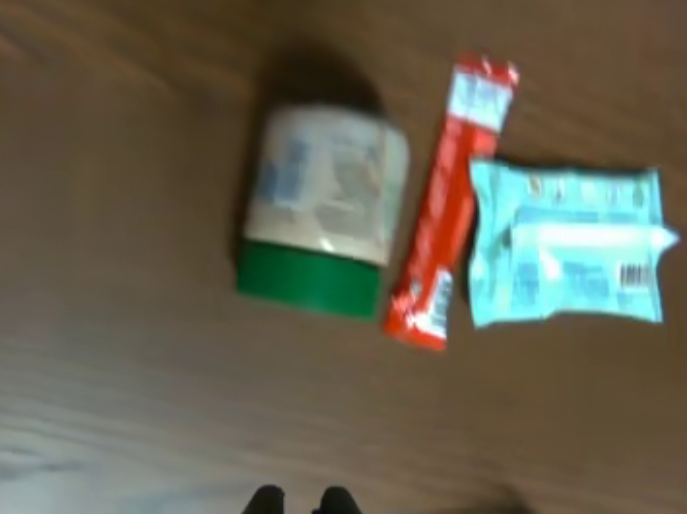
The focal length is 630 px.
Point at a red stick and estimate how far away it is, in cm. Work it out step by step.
Location: (449, 202)
Endpoints: (411, 344), (489, 60)
Apparent size = √((489 - 411)² + (344 - 60)²) = 295 px
True size ≈ 16.2 cm
Distance from the camera = focal length × true size / apparent size = 630 × 16.2 / 295 = 34.6 cm
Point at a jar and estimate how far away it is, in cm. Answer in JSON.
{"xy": [323, 212], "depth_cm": 25.6}
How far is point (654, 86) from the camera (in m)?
0.373
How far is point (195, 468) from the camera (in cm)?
31.3
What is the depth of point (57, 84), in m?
0.292
